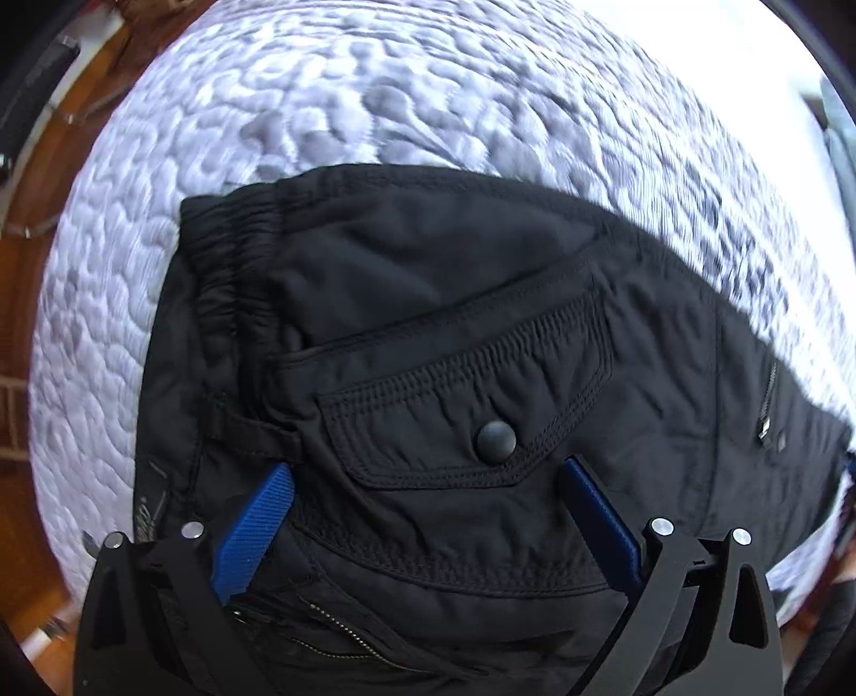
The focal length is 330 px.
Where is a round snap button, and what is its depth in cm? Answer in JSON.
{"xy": [496, 441], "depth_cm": 11.6}
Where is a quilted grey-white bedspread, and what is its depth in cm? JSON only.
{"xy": [374, 96], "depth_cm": 13.9}
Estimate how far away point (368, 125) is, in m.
0.143
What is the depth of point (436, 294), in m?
0.123
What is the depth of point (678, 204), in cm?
16.1
